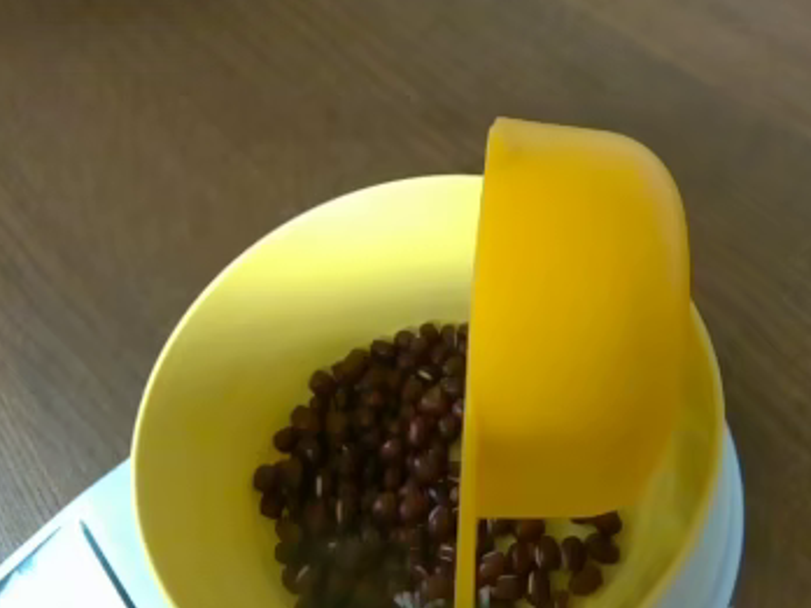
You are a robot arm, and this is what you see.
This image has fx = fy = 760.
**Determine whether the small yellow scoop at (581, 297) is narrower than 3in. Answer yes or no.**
Yes.

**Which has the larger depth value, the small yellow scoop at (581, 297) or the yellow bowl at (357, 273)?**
The yellow bowl.

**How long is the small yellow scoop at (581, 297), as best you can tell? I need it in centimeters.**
5.6cm.

